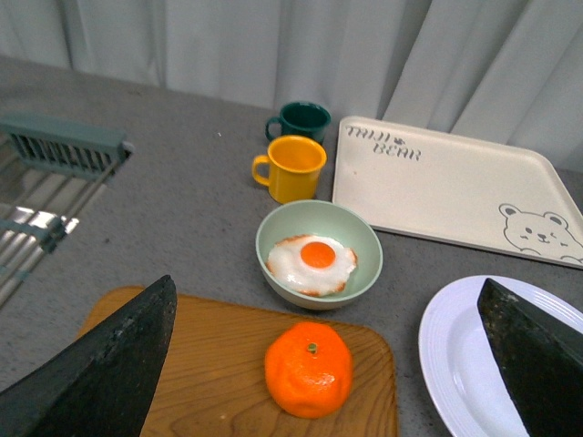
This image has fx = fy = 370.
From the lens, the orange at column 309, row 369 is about 0.279 meters away.
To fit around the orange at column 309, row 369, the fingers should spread 0.071 meters.
